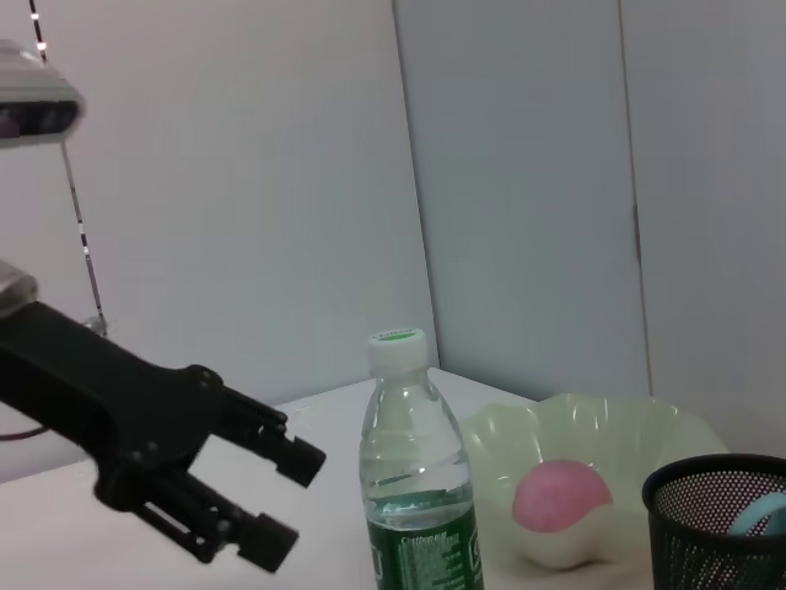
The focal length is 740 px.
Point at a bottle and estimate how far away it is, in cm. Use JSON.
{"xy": [418, 493], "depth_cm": 38.0}
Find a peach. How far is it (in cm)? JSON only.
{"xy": [561, 495], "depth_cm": 46.5}
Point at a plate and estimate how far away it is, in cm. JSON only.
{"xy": [639, 430], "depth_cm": 58.1}
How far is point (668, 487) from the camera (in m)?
0.36
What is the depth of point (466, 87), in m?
0.82
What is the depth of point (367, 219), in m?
0.94
